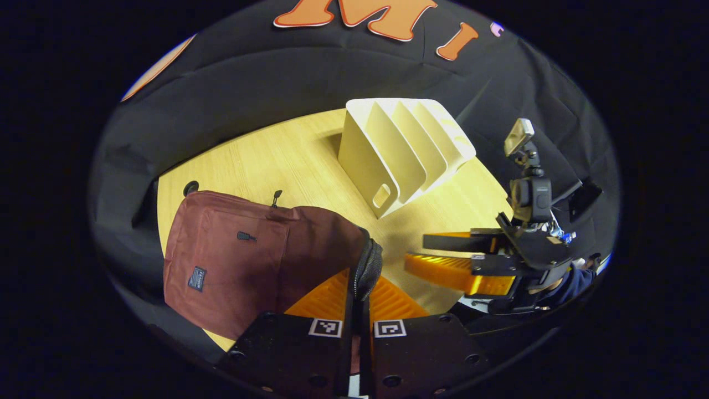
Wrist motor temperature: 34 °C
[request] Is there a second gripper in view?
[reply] Yes, on the right
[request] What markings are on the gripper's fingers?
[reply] Black-and-white square tags
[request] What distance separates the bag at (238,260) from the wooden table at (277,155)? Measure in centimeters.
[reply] Around 34.2 cm.
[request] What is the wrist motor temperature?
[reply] The wrist motor temperature is 34 °C.
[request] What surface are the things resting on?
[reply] A light wooden table
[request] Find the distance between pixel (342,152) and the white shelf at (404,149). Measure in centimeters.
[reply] Around 16.0 cm.
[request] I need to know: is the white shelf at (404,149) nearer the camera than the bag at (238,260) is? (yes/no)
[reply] No.
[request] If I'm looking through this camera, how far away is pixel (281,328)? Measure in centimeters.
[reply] Around 5.8 cm.
